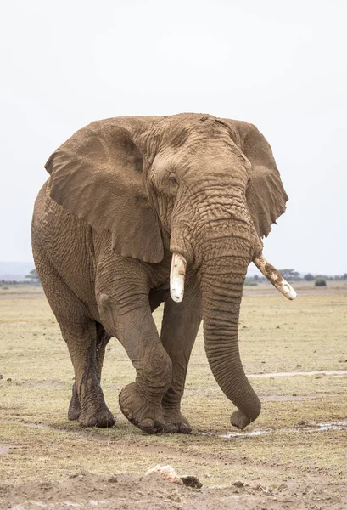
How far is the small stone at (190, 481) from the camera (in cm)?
1336.7
